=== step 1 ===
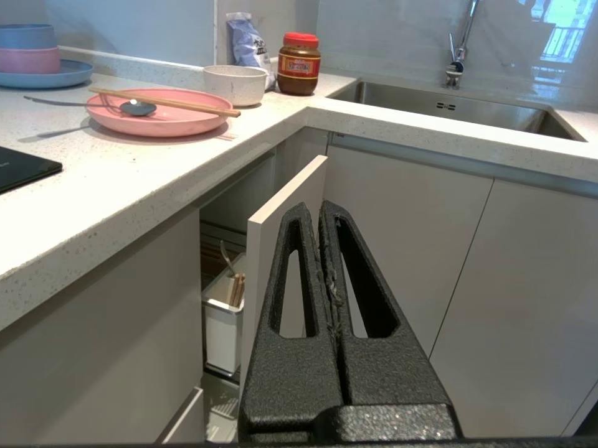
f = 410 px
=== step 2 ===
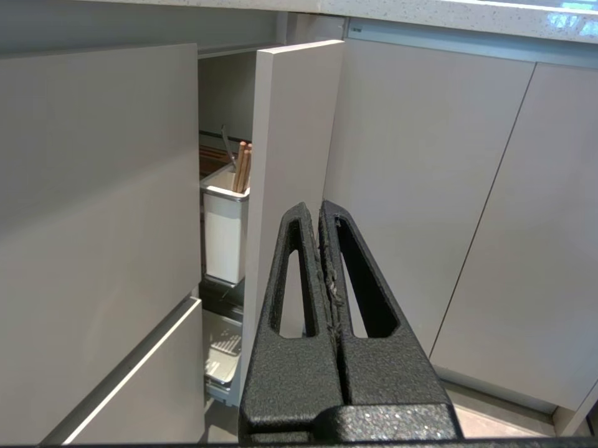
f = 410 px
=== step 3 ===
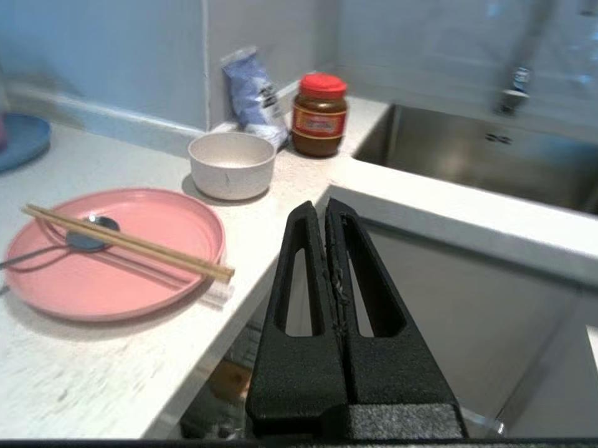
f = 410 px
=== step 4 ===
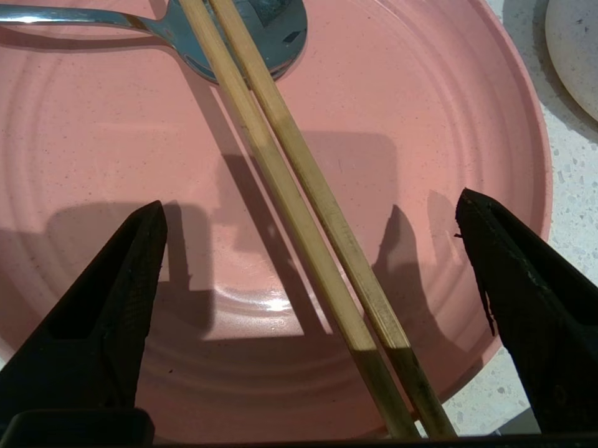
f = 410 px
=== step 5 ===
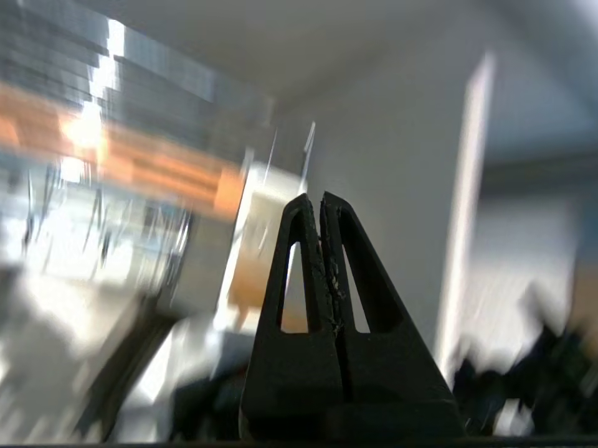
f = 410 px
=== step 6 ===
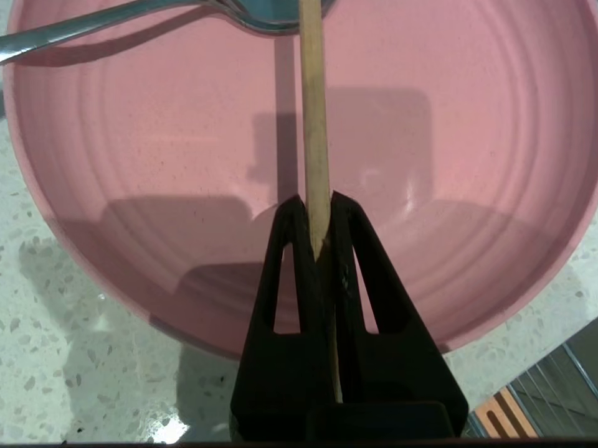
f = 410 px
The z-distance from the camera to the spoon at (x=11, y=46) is 12 cm.
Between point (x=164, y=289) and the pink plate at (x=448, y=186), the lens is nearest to point (x=164, y=289).
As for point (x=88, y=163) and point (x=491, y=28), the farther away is point (x=491, y=28).
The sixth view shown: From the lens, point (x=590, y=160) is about 14 cm away.
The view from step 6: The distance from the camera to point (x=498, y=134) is 15 cm.
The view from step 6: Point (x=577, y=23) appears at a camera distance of 15 cm.
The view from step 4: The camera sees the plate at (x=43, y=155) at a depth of 13 cm.
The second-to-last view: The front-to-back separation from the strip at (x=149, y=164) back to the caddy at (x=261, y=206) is 6 cm.
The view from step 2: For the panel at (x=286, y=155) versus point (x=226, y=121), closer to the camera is the panel at (x=286, y=155).
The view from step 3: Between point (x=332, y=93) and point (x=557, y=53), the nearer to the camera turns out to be point (x=332, y=93).
